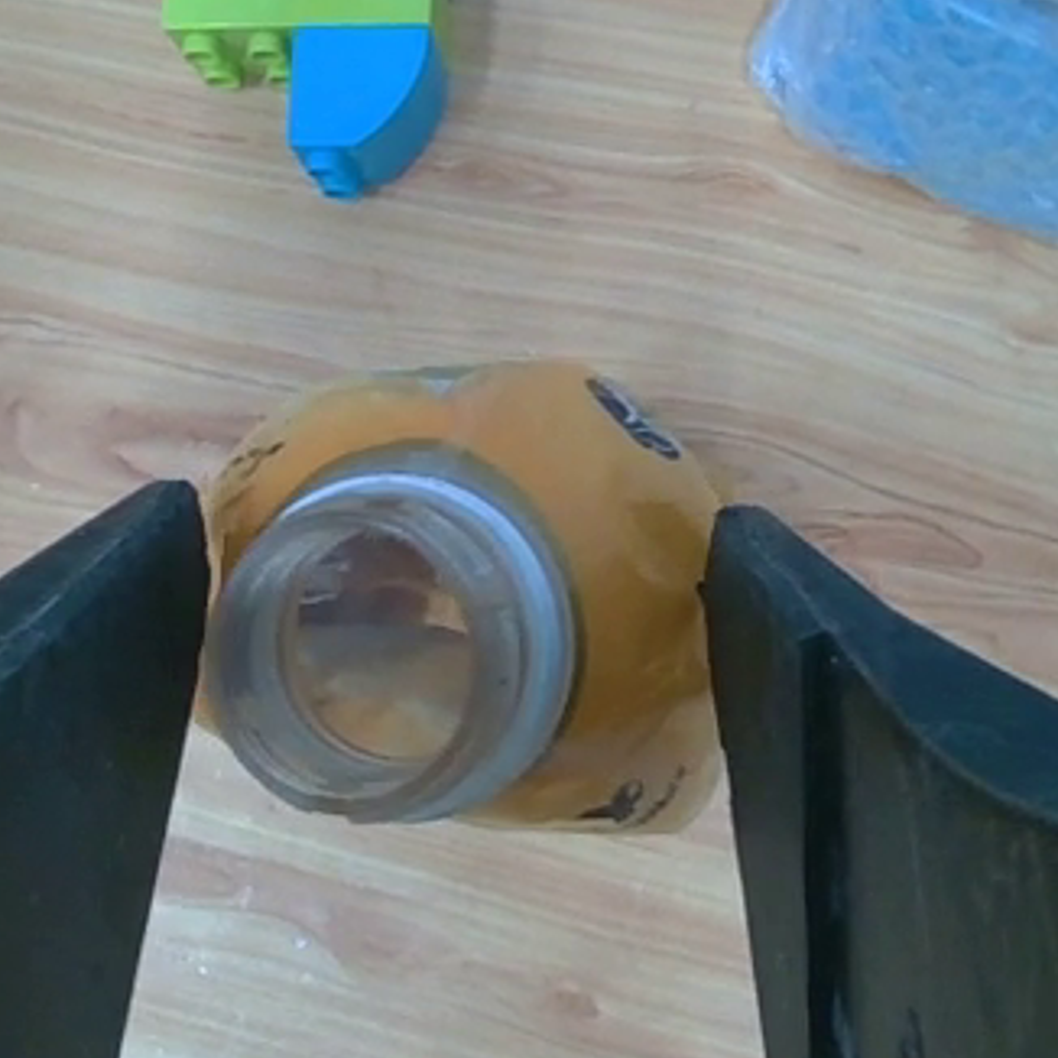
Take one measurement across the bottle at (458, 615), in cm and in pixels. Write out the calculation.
Physical span ~ 4.5 cm
Edges: (456, 814), (462, 367)
Apparent span = sqrt((462 - 456)**2 + (814 - 367)**2) = 447 px
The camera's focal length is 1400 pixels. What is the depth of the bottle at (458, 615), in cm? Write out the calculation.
Depth = focal length * physical span / apparent span = 1400 * 4.5 / 447 = 14.1 cm
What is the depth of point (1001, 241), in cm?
32.8
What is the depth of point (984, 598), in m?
0.314
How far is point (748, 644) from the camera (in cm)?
12.2
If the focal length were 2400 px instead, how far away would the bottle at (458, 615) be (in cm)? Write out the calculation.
Depth = focal length * physical span / apparent span = 2400 * 4.5 / 447 = 24.2 cm
